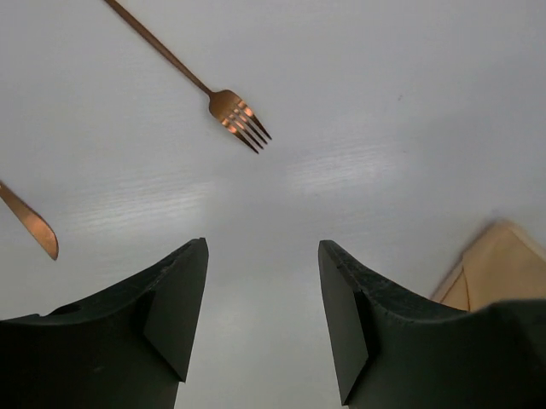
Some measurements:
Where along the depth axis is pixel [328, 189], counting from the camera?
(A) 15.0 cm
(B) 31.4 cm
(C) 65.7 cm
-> (B)
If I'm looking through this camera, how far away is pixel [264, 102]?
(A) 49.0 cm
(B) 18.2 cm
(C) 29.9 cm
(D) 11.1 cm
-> (C)
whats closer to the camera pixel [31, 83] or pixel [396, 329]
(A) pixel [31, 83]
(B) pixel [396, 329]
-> (B)
